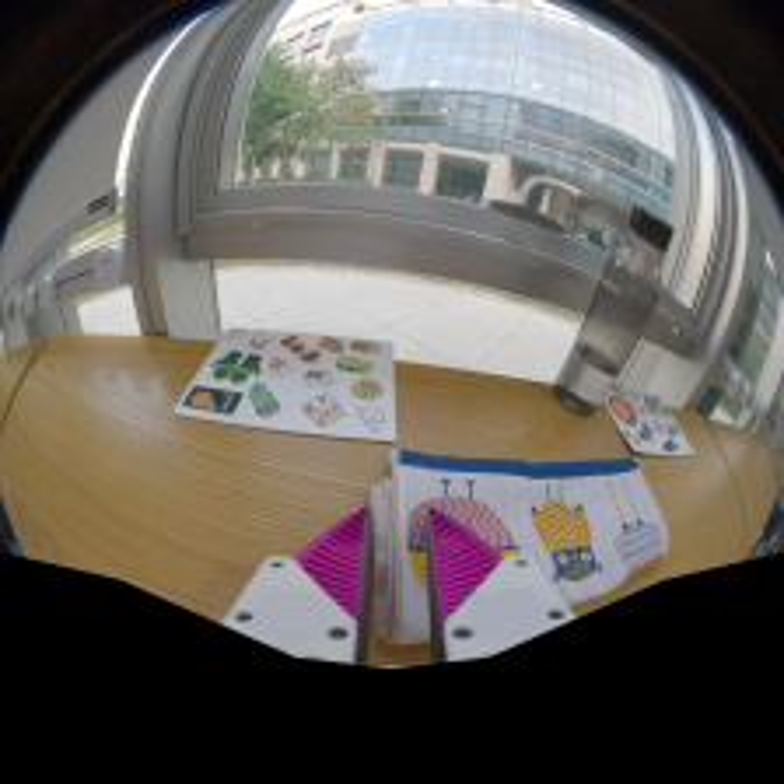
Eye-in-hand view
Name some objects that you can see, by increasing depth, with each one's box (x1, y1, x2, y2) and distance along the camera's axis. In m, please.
- folded white printed cloth: [371, 452, 668, 644], 0.190 m
- clear plastic bottle: [553, 206, 672, 416], 0.219 m
- white sticker sheet: [175, 329, 396, 441], 0.285 m

